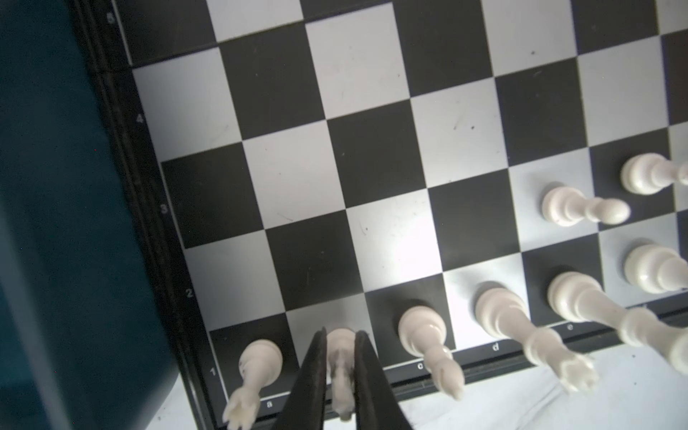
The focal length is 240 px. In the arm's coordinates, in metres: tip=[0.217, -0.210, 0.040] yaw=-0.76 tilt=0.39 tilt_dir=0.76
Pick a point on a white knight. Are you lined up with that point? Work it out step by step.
White knight: pixel (339, 357)
Where the gripper would land: (338, 348)
Gap right in the image ≈ 0.000 m
Gap up in the image ≈ -0.003 m
Image right, in the arm's axes = (cos(yaw), sin(yaw)) = (cos(-0.76), sin(-0.76)) = (0.725, -0.689)
Image up, in the arm's axes = (-sin(yaw), cos(yaw)) = (0.689, 0.725)
Move = gap right × image right + gap up × image up = 0.000 × (0.725, -0.689) + (-0.003) × (0.689, 0.725) = (-0.002, -0.002) m
New position = tip + move = (0.217, -0.210) + (-0.002, -0.002) = (0.215, -0.212) m
Length of the move = √((-0.002)² + (-0.002)²) = 0.003 m
Lined up (within 0.02 m)? 0.003 < 0.02, so yes
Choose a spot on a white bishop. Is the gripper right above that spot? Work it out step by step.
White bishop: pixel (424, 331)
Where the gripper would land: (338, 348)
Gap right in the image ≈ 0.035 m
Gap up in the image ≈ 0.004 m
Image right, in the arm's axes = (cos(yaw), sin(yaw)) = (cos(-0.76), sin(-0.76)) = (0.725, -0.689)
Image up, in the arm's axes = (-sin(yaw), cos(yaw)) = (0.689, 0.725)
Move = gap right × image right + gap up × image up = 0.035 × (0.725, -0.689) + 0.004 × (0.689, 0.725) = (0.028, -0.021) m
New position = tip + move = (0.217, -0.210) + (0.028, -0.021) = (0.245, -0.231) m
Length of the move = √(0.028² + (-0.021)²) = 0.035 m
Lined up (within 0.02 m)? 0.035 ≥ 0.02, so no
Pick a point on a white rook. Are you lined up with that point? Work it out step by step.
White rook: pixel (261, 359)
Where the gripper would land: (338, 348)
Gap right in the image ≈ -0.032 m
Gap up in the image ≈ -0.008 m
Image right, in the arm's axes = (cos(yaw), sin(yaw)) = (cos(-0.76), sin(-0.76)) = (0.725, -0.689)
Image up, in the arm's axes = (-sin(yaw), cos(yaw)) = (0.689, 0.725)
Move = gap right × image right + gap up × image up = -0.032 × (0.725, -0.689) + (-0.008) × (0.689, 0.725) = (-0.029, 0.016) m
New position = tip + move = (0.217, -0.210) + (-0.029, 0.016) = (0.188, -0.194) m
Length of the move = √((-0.029)² + 0.016²) = 0.033 m
Lined up (within 0.02 m)? 0.033 ≥ 0.02, so no
